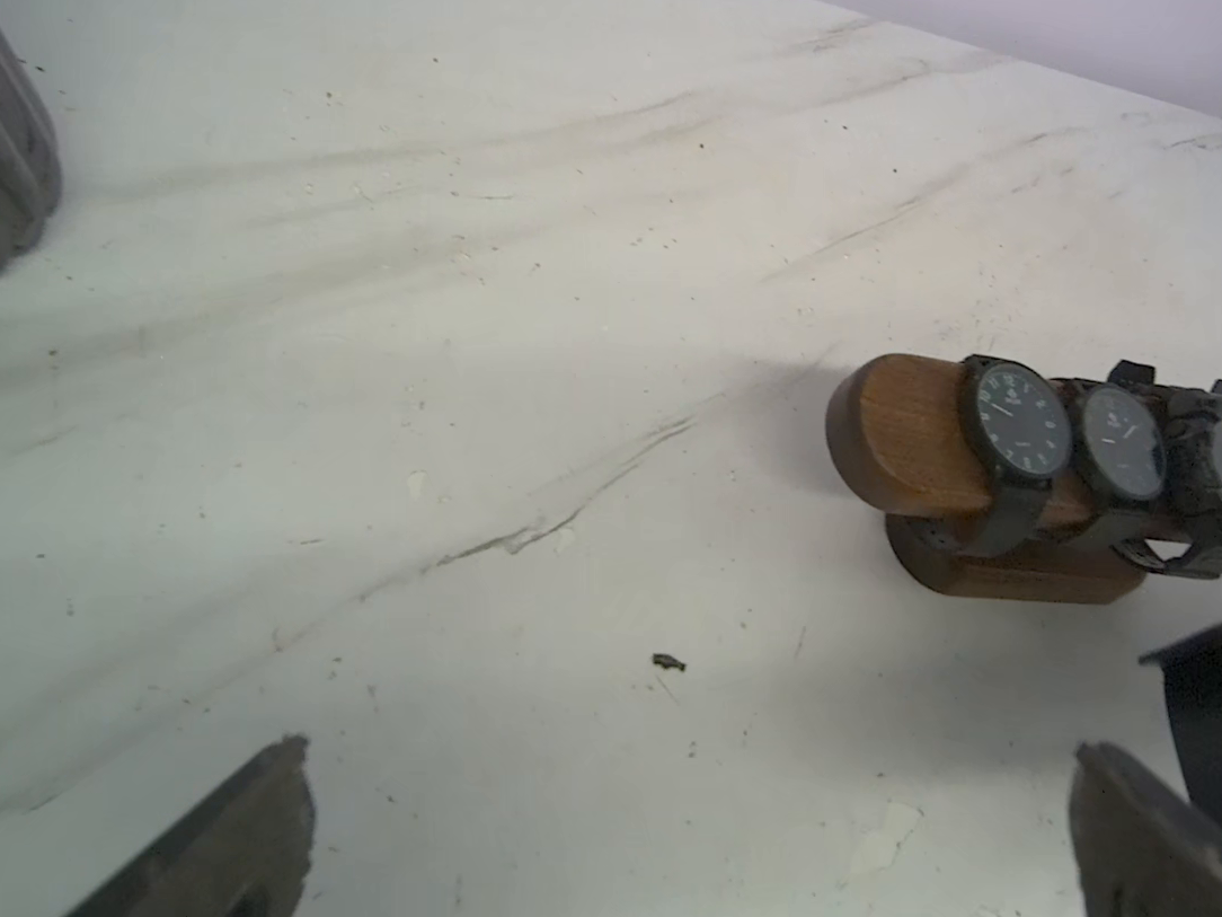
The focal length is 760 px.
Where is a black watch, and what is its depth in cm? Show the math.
Location: (1012, 417)
Endpoints: (979, 555), (1027, 368)
Size in the image = √((1027 − 979)² + (555 − 368)²) = 193 px
Actual size ≈ 6.3 cm
Distance = focal length × actual size ÷ size in the image = 760 × 6.3 ÷ 193 = 24.8 cm
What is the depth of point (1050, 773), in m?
0.289
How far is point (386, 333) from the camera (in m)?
0.300
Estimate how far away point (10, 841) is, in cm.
18.5
